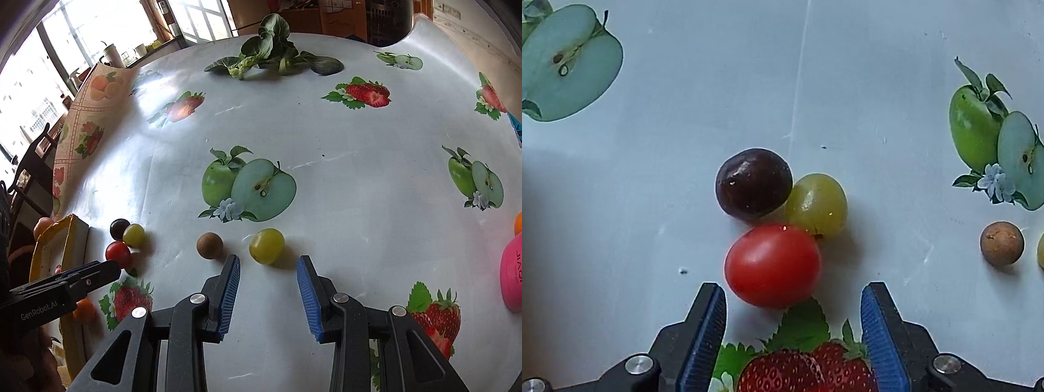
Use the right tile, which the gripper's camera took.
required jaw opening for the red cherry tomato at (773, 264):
32 millimeters
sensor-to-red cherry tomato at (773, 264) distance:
118 millimeters
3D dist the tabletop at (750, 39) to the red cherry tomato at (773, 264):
105 millimeters
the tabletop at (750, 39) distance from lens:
163 millimeters
